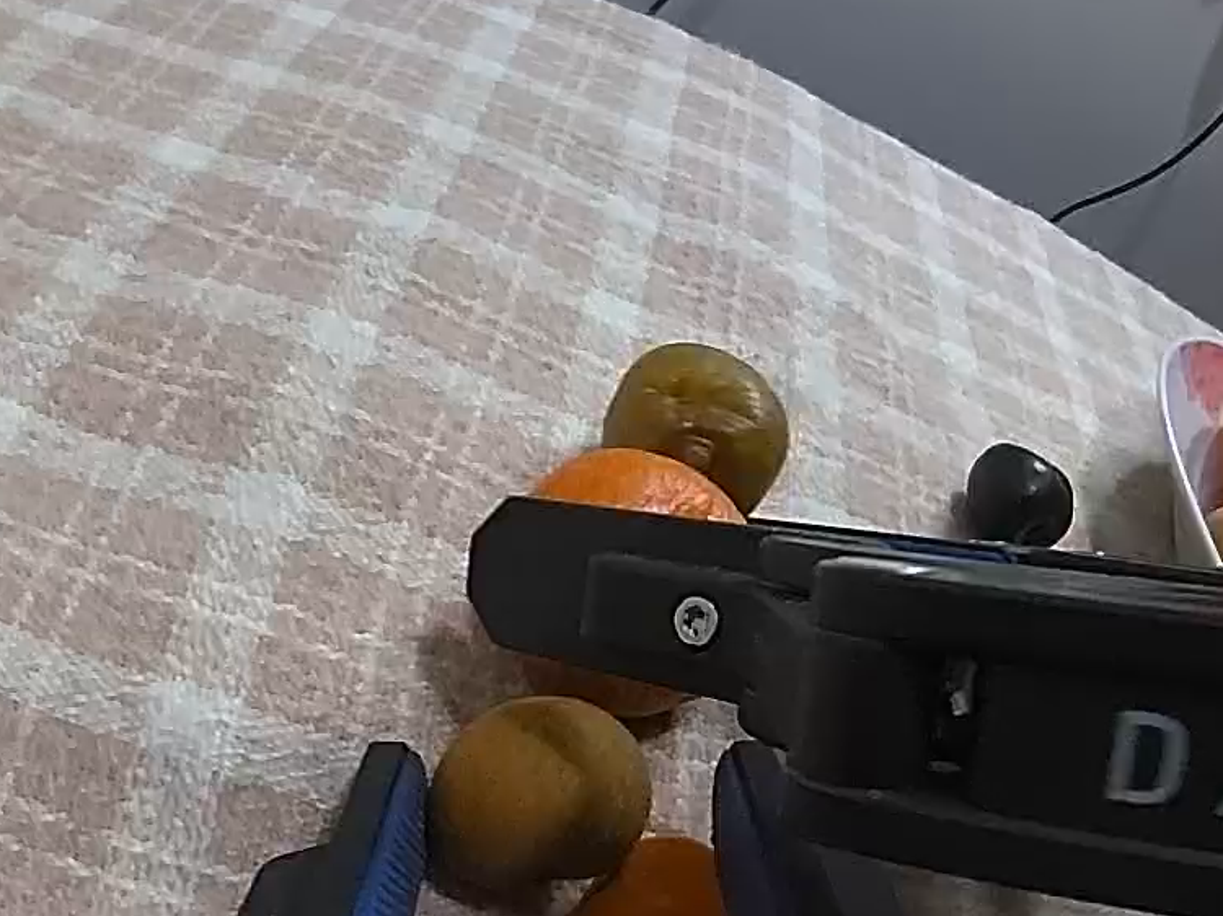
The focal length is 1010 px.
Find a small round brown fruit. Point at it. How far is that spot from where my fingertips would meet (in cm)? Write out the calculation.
Where the fingertips would meet: at (569, 776), depth ~ 13.1 cm
Small round brown fruit: at (693, 405), depth ~ 16.2 cm
Ahead = object depth - fingertip depth = 16.2 - 13.1 = 3.1 cm
Right of the fingertips ~ 2.0 cm
Down from the fingertips ~ -5.3 cm
Distance = sqrt(ahead**2 + right**2 + down**2) = sqrt(3.1**2 + 2.0**2 + (-5.3)**2) = 6.5 cm
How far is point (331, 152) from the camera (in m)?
0.20
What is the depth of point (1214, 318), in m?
0.54
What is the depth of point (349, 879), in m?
0.09
